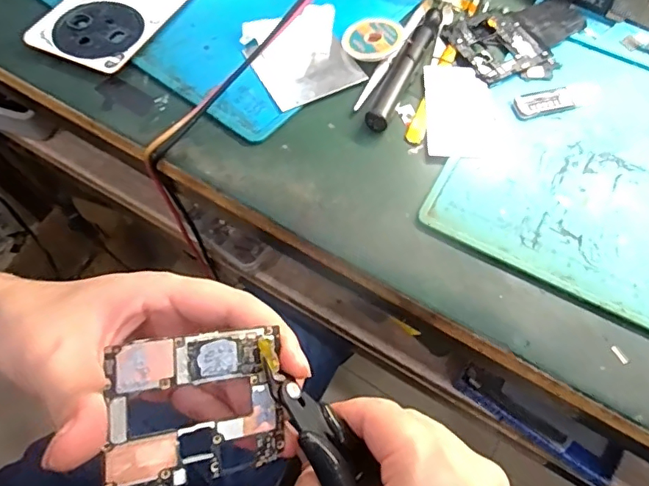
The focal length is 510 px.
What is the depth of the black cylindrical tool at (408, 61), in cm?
37.0
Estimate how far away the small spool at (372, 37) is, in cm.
37.7
